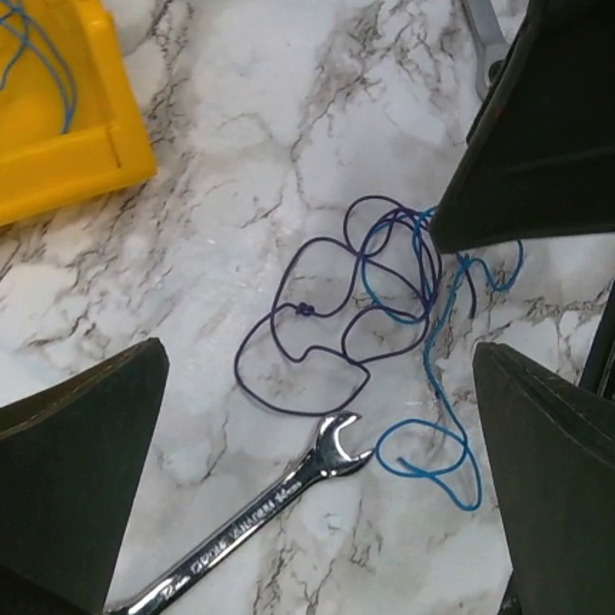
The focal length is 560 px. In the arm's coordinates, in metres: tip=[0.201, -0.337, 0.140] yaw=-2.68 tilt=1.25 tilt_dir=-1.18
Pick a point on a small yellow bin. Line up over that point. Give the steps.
Small yellow bin: pixel (26, 170)
Going straight down, the gripper lands at: (280, 421)
Offset right in the picture ≈ -0.115 m
Offset up in the picture ≈ 0.093 m
Picture right, in the arm's axes = (cos(yaw), sin(yaw)) = (cos(-2.68), sin(-2.68)) = (-0.895, -0.445)
Picture up, in the arm's axes = (-sin(yaw), cos(yaw)) = (0.445, -0.895)
Move = offset right × picture right + offset up × picture up = -0.115 × (-0.895, -0.445) + 0.093 × (0.445, -0.895) = (0.144, -0.032) m
Target = tip + move = (0.201, -0.337) + (0.144, -0.032) = (0.345, -0.369) m
Distance to move = √(0.144² + (-0.032)²) = 0.148 m
Lined up already (within 0.02 m)? 0.148 ≥ 0.02, so no
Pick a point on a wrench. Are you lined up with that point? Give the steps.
Wrench: pixel (325, 461)
Going straight down, the gripper lands at: (280, 421)
Offset right in the picture ≈ 0.021 m
Offset up in the picture ≈ -0.017 m
Picture right, in the arm's axes = (cos(yaw), sin(yaw)) = (cos(-2.68), sin(-2.68)) = (-0.895, -0.445)
Picture up, in the arm's axes = (-sin(yaw), cos(yaw)) = (0.445, -0.895)
Move = offset right × picture right + offset up × picture up = 0.021 × (-0.895, -0.445) + (-0.017) × (0.445, -0.895) = (-0.026, 0.006) m
Target = tip + move = (0.201, -0.337) + (-0.026, 0.006) = (0.175, -0.331) m
Distance to move = √((-0.026)² + 0.006²) = 0.027 m
Lined up (within 0.02 m)? 0.027 ≥ 0.02, so no
